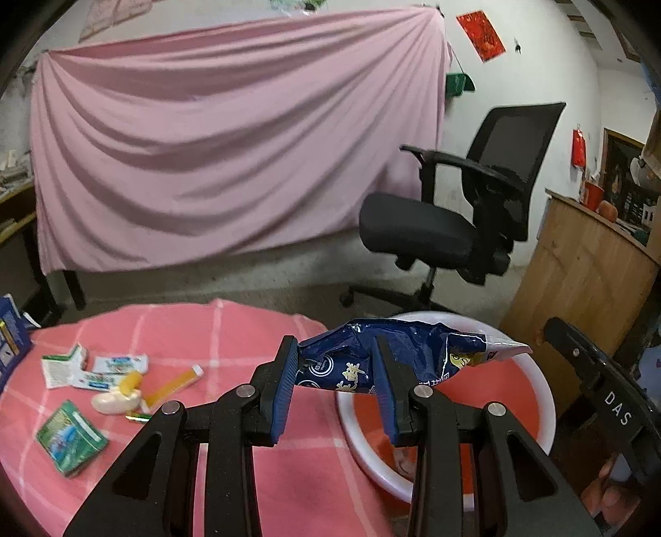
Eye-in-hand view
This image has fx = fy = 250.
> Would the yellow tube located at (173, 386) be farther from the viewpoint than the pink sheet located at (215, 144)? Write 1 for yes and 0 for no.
0
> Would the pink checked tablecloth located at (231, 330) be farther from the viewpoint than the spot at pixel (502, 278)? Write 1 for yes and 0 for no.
0
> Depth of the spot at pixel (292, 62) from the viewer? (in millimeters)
664 mm, roughly.
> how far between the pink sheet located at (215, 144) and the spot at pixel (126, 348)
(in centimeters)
Around 77.5 cm, point to point.
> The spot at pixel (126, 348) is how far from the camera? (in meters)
Close to 0.208 m.
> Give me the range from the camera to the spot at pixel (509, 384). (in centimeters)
27.0 cm.
